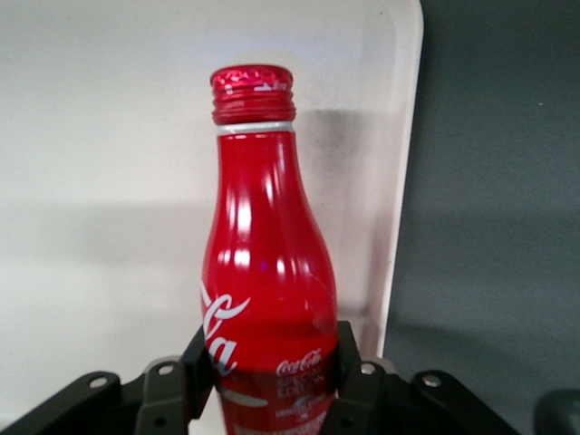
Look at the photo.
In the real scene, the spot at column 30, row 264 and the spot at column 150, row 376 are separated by 15.0 centimeters, point to point.
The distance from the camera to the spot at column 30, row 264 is 20.1 centimeters.
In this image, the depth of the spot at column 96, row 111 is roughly 18.5 centimeters.
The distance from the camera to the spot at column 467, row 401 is 8.9 centimeters.
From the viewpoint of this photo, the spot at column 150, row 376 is 10.3 centimeters away.
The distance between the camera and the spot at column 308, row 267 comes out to 11.2 centimeters.
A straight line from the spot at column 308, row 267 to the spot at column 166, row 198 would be 10.5 centimeters long.
